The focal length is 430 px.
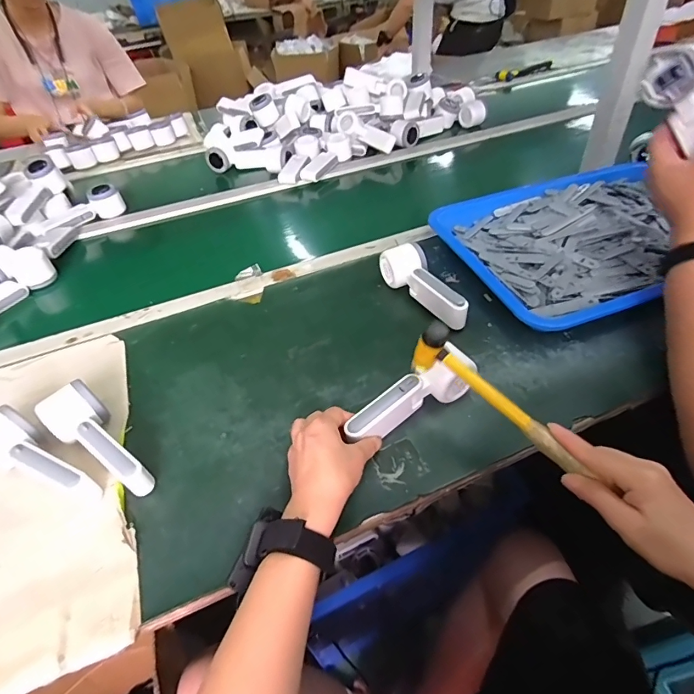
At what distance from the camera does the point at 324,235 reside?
5.591ft

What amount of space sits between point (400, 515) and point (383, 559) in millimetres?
428

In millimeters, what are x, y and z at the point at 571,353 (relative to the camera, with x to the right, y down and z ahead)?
(278, 8, 531)

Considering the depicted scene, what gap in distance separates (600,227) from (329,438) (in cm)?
55.3

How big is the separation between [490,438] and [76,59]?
68.42 inches

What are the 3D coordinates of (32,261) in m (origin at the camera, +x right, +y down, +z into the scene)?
(-0.532, -0.145, 0.723)

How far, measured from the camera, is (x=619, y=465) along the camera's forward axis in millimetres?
336

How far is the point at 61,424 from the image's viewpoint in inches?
18.09

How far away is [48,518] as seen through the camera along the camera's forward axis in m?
0.424

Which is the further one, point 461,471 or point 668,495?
point 461,471

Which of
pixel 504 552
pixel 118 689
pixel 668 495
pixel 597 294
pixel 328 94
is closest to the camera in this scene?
pixel 668 495

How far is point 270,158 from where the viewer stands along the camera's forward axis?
981mm

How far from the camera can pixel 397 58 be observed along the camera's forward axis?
56.66 inches

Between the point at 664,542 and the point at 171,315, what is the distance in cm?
62.4

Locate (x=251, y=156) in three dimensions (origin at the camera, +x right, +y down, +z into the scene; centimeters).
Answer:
(-22.3, -44.7, 100.3)

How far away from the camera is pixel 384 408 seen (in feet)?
1.465

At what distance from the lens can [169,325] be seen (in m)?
0.629

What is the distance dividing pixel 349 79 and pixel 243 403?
38.18 inches

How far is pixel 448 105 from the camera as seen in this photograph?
1092 millimetres

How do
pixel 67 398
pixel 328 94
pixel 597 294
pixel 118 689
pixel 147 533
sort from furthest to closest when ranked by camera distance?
pixel 328 94
pixel 118 689
pixel 597 294
pixel 67 398
pixel 147 533

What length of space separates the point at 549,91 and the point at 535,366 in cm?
129.9

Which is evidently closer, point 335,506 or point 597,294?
point 335,506

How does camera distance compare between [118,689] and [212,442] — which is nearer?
[212,442]
